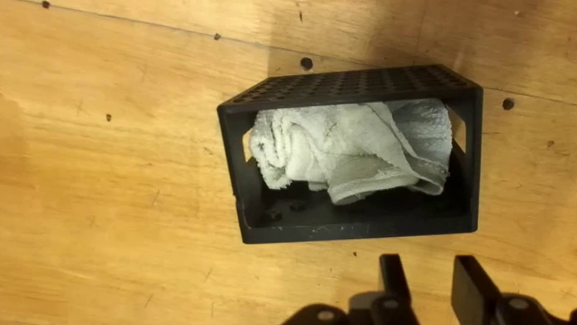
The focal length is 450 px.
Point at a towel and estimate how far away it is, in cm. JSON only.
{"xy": [365, 148], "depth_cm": 26.4}
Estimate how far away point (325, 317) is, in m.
0.118
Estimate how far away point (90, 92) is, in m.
0.359
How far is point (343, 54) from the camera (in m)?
0.339
